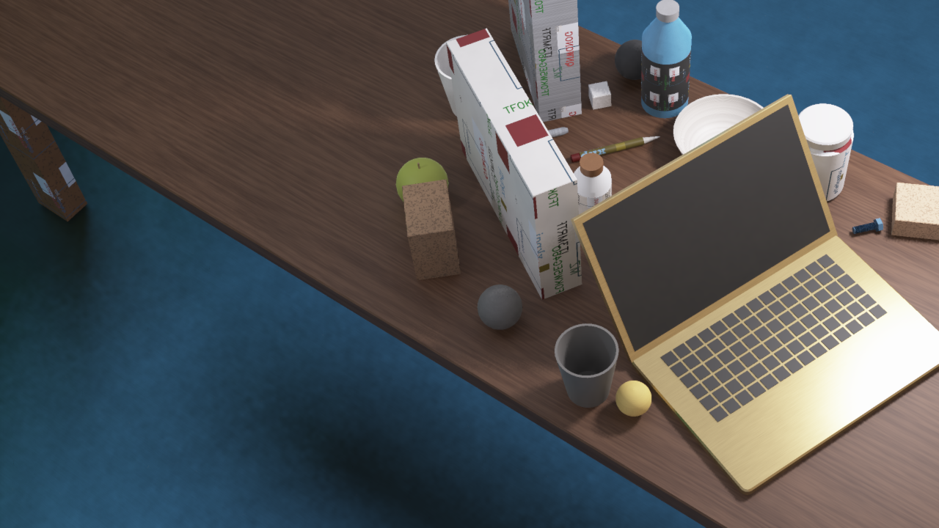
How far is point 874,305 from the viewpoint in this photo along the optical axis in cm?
167.8

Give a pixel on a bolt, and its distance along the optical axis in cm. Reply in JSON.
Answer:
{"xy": [869, 226], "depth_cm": 174.9}

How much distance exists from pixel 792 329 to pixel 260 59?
2.936ft

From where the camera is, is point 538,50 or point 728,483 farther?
point 538,50

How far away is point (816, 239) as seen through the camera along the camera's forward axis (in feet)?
5.689

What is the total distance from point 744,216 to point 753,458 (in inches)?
12.02

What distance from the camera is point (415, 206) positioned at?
68.06 inches

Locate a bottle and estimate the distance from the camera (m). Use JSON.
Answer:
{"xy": [665, 62], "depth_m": 1.815}

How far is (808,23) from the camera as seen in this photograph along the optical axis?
2994 millimetres

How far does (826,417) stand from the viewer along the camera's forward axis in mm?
1594

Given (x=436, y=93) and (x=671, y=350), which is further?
(x=436, y=93)

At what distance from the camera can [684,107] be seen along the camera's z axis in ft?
6.244

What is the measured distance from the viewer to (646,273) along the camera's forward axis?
1.645m

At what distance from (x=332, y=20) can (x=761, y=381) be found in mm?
886

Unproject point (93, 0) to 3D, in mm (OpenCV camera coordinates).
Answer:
(-598, -419, 2160)

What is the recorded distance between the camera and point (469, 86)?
168.7 cm

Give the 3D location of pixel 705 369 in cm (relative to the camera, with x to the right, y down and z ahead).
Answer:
(28.6, 12.8, 164.6)

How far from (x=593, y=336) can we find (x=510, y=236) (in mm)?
227

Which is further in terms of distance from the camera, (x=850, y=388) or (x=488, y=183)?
(x=488, y=183)
